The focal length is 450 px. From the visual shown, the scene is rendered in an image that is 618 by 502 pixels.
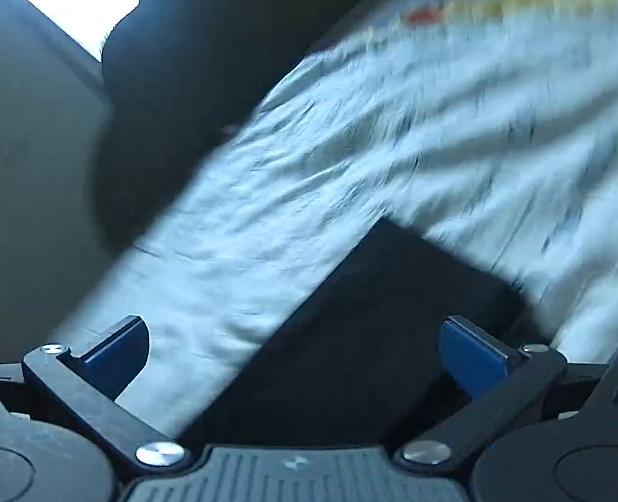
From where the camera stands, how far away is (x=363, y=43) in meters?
0.63

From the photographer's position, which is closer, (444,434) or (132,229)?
(444,434)

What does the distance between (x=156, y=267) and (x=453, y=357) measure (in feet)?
2.22

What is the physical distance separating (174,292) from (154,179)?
3.414 ft

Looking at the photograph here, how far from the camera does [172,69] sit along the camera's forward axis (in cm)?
139.5

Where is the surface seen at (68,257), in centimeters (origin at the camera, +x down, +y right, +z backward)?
(3.8, -89.0, -151.6)

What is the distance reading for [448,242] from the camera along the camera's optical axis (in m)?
0.24

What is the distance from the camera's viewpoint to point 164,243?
0.79 metres

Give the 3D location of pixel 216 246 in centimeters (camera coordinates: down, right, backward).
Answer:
(-0.5, -11.7, -56.4)

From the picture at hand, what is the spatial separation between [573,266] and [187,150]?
4.807 ft

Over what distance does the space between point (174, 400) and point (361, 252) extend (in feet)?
0.68

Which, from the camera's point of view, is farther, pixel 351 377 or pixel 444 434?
pixel 351 377

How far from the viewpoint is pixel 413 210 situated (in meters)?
0.28

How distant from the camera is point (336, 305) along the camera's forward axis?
10.86 inches

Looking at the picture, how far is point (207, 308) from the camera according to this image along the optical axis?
441 millimetres

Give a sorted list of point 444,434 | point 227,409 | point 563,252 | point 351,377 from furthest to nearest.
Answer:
point 227,409 → point 351,377 → point 563,252 → point 444,434

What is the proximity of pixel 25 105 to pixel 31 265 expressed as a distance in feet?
1.96

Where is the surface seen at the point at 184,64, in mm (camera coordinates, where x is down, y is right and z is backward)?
(-626, -423, -1398)

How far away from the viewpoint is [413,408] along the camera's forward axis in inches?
6.42

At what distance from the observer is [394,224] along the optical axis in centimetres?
28.6

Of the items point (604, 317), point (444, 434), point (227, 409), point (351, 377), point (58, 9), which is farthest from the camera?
point (58, 9)

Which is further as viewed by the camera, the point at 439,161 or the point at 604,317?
the point at 439,161

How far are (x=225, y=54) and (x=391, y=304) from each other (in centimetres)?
140.8
